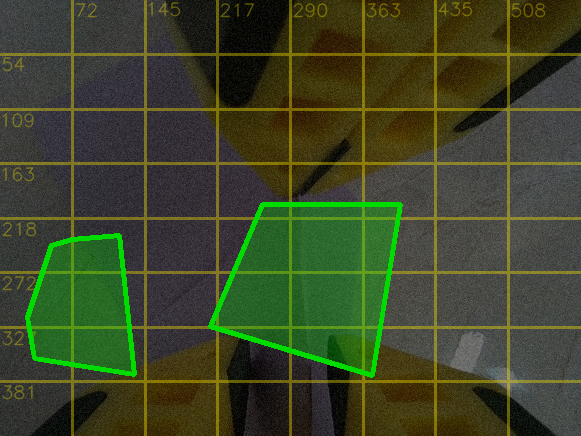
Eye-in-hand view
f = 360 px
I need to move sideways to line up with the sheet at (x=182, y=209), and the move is 4.1 cm to the left.
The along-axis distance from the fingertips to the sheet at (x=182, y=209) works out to 5.8 cm.
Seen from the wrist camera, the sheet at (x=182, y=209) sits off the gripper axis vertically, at 1.5 cm up.
